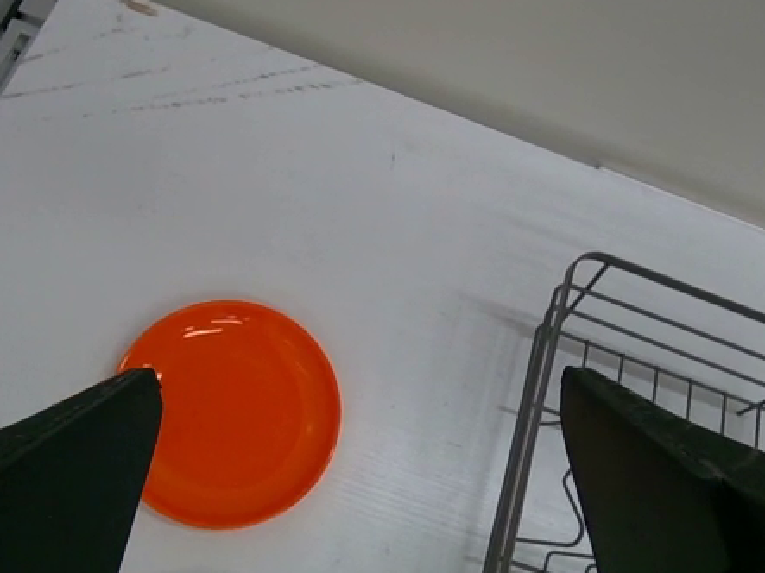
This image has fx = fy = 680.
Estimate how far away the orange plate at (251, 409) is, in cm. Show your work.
Real span ≈ 15.1 cm
Opposite edges: (214, 302), (255, 521)
Span in pixels = √((255 − 214)² + (521 − 302)²) = 223 px
Distance = focal length × real span ÷ span in pixels = 680 × 15.1 ÷ 223 = 46.0 cm
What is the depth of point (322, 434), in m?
0.47
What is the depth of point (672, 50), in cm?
47.5
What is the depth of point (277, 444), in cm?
45.9
